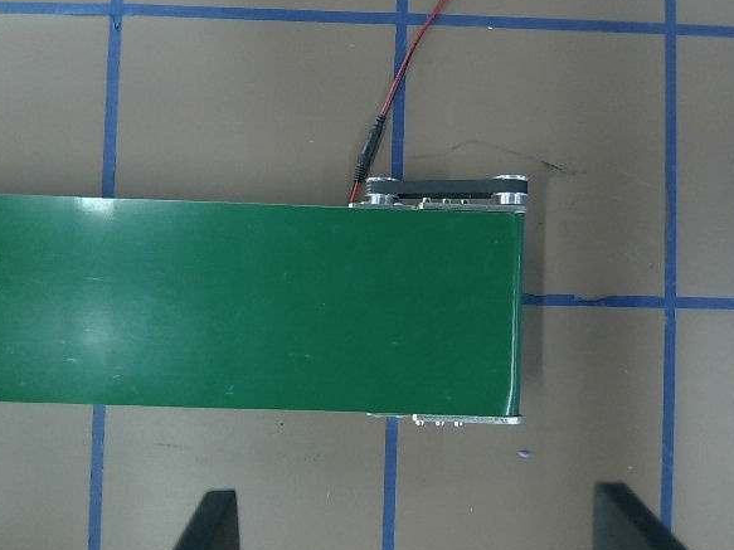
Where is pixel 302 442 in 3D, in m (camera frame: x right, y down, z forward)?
(-0.054, 0.142, 0.491)

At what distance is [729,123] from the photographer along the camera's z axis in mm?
511

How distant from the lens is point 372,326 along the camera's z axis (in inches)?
16.73

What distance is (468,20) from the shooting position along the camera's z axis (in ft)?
1.67

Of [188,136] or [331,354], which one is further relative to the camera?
[188,136]

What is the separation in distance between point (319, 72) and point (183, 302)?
0.752ft

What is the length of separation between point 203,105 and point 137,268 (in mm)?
162

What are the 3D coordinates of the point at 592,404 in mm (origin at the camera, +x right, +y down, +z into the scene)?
(194, 112, 500)

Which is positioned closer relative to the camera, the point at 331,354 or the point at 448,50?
the point at 331,354

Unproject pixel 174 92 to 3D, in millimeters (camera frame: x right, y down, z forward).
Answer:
(-164, -155, 498)

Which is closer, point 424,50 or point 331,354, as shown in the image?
point 331,354

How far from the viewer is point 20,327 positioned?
0.42m

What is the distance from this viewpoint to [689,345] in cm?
50.4

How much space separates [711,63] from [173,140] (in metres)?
0.47

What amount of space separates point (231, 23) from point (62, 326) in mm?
285

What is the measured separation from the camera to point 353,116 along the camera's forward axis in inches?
19.75

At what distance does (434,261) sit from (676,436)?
0.28 m

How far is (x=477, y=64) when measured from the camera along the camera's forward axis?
50.6 centimetres

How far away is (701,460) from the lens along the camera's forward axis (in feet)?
1.64

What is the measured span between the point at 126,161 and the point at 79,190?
4.6 centimetres

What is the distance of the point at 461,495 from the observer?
1.619ft
